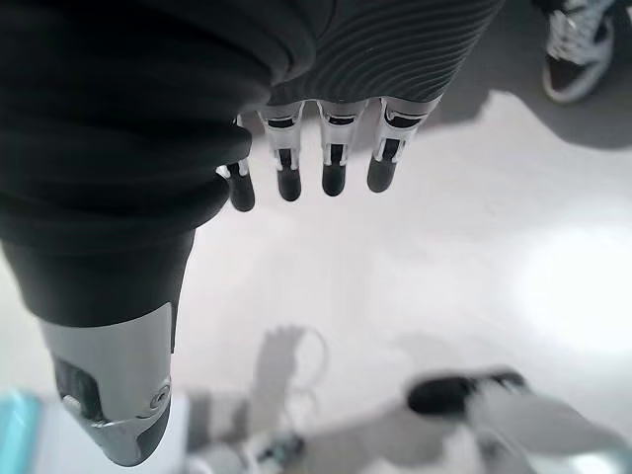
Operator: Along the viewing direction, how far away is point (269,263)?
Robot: 73.7 cm.
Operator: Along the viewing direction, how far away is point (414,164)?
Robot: 63.1 cm.
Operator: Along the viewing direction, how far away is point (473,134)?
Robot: 59.2 cm.
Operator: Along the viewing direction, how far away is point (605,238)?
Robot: 47.1 cm.
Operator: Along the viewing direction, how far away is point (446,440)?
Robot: 50.8 cm.
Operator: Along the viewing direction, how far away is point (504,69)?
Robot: 59.3 cm.
